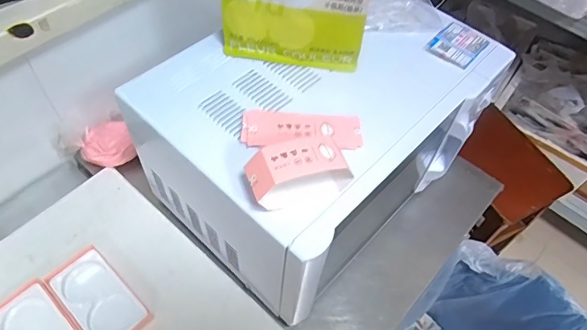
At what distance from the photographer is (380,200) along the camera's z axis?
2.549 feet

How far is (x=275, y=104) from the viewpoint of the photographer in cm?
54.2

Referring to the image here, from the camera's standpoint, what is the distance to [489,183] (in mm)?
816

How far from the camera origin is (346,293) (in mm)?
695

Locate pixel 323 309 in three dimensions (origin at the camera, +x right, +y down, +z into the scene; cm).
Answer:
(4.6, 22.0, 67.3)

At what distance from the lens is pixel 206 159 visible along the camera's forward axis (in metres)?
0.494

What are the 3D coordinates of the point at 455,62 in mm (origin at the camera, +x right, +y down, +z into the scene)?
(225, -141, 608)

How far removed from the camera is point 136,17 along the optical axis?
0.733 meters

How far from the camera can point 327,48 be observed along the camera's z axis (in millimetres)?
565

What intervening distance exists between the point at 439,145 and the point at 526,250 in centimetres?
124.2

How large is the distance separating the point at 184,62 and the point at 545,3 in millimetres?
991

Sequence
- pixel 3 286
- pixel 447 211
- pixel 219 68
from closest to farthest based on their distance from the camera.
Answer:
pixel 219 68 → pixel 3 286 → pixel 447 211

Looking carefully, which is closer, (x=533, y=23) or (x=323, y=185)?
(x=323, y=185)

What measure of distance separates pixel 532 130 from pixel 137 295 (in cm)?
132.7

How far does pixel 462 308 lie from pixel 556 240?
71.2 cm

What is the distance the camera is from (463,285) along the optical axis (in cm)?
120.3

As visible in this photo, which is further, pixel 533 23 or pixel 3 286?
pixel 533 23

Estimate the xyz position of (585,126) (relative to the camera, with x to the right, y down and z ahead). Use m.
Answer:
(0.972, -0.128, 1.464)

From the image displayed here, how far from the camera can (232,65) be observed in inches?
22.79

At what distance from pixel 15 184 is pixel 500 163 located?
1.197 m

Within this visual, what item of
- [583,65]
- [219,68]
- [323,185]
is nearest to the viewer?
[323,185]

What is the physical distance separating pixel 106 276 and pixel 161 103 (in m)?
0.282

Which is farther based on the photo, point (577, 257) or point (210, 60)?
point (577, 257)
